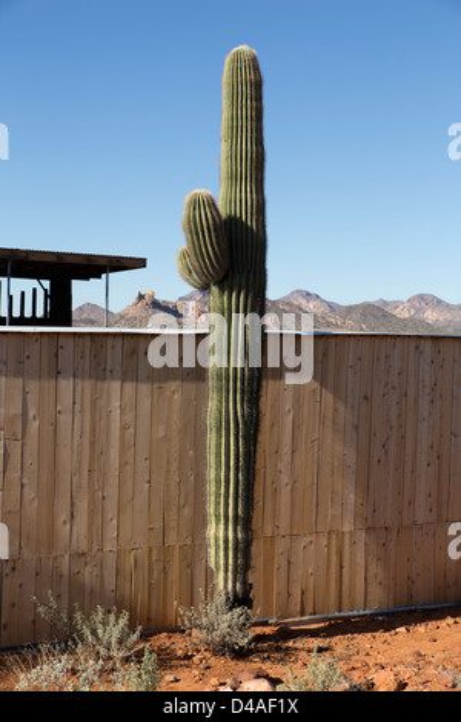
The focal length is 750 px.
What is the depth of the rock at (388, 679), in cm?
525.0
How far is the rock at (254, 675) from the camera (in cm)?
544.3
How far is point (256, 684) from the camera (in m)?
5.11
